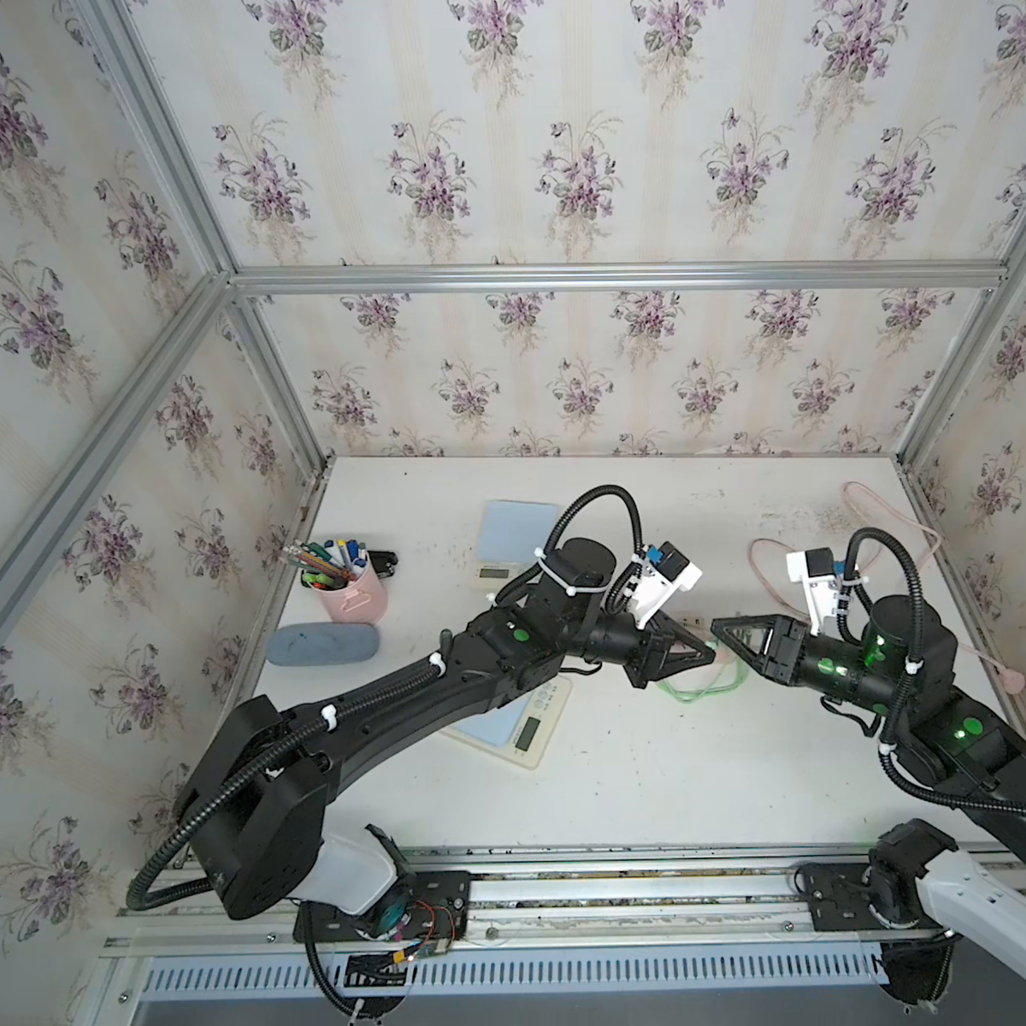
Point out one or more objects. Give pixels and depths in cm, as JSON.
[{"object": "pink pen holder cup", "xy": [362, 599], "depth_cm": 92.4}, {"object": "aluminium enclosure frame", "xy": [999, 279], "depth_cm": 96.0}, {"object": "coloured pens", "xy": [330, 563], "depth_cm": 94.0}]
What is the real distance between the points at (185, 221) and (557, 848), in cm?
98.2
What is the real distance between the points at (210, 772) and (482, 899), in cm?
44.3
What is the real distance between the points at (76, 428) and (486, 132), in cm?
61.6
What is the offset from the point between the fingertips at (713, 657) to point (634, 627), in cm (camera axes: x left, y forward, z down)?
9.1, -4.5, -4.3
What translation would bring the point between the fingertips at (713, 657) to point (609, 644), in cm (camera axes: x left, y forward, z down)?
11.9, -5.7, -2.7
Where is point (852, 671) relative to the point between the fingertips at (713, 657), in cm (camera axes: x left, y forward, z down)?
-11.3, -10.9, -1.1
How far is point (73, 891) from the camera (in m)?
0.683
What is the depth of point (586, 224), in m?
0.938
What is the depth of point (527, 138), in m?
0.845
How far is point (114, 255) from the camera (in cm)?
75.6
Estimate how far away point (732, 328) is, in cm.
106.4
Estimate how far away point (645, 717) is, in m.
0.897
